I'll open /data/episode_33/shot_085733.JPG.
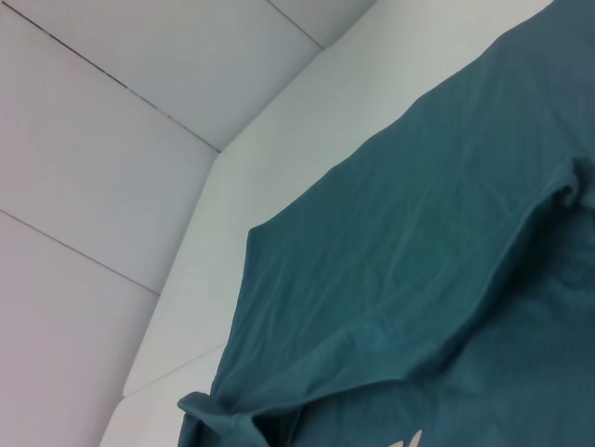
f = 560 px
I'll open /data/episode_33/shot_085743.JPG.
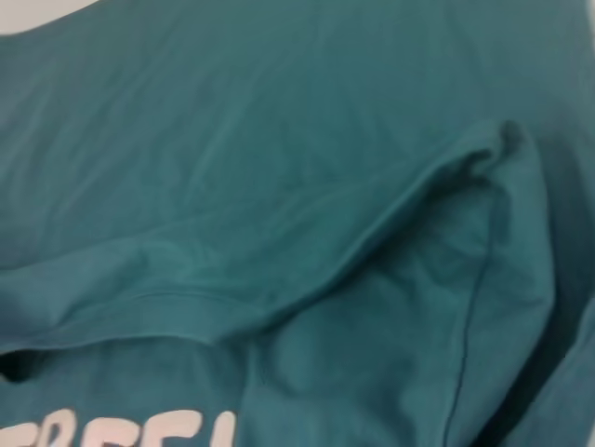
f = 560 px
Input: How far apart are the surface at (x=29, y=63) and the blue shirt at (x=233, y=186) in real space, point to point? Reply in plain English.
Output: 12.9 inches or so.
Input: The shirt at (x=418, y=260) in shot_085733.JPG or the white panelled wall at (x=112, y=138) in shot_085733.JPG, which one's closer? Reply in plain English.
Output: The shirt, it seems.
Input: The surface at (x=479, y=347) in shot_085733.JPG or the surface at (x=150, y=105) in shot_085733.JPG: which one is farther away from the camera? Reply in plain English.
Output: the surface at (x=150, y=105) in shot_085733.JPG
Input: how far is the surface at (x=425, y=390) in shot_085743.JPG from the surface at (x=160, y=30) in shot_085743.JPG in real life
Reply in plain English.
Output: Looks like 14.6 inches.
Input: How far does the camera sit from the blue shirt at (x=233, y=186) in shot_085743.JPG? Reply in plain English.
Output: It's about 13.4 inches away.
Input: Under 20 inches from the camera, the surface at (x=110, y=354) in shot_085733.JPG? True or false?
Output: False.
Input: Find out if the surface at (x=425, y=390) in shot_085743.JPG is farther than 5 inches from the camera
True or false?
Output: True.
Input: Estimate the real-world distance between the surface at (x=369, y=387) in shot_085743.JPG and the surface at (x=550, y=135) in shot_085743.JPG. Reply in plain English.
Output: The distance is about 5.6 inches.
